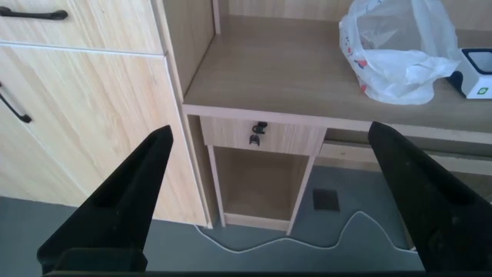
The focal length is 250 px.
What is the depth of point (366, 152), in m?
0.591
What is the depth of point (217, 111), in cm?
52.5
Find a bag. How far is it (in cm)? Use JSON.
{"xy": [398, 41], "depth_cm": 60.3}
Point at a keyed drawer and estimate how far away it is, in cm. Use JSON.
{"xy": [289, 138], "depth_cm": 58.2}
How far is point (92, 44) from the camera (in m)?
0.447
